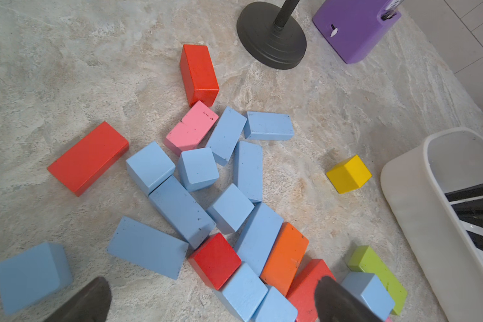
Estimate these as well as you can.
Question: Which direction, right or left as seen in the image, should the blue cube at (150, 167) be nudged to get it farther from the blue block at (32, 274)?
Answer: Right.

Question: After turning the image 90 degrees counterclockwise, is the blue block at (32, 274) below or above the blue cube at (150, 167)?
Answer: Below.

